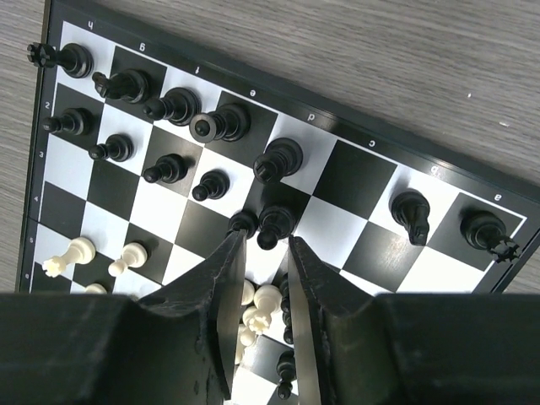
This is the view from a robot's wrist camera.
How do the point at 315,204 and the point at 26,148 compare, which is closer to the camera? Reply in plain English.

I'd say the point at 315,204.

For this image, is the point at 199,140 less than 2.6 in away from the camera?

no

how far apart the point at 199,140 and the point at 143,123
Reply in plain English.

They're about 2.4 in apart.

